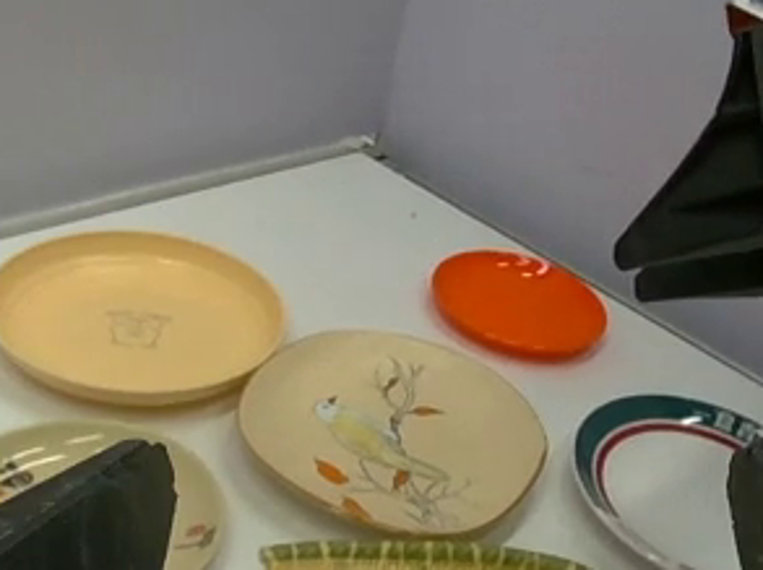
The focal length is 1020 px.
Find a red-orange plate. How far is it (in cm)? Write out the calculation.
Position in the image: (519, 305)
Edges: (434, 283), (605, 326)
Size in the image = sqrt((605 - 434)^2 + (326 - 283)^2) = 176 px
True size: about 14.9 cm
Distance = focal length * true size / size in the image = 1020 * 14.9 / 176 = 86.4 cm
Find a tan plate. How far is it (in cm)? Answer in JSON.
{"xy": [121, 313], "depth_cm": 72.2}
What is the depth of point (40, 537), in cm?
10.6
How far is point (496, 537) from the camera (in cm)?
62.8
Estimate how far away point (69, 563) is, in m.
0.112
